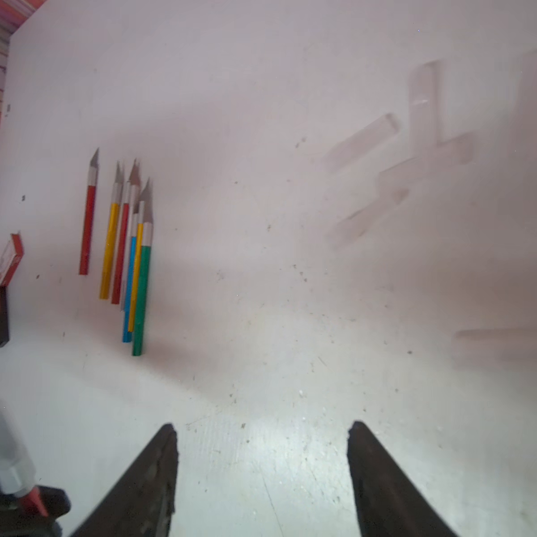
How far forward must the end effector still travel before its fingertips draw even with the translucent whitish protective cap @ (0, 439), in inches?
0.7in
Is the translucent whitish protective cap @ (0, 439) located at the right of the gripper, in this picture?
No
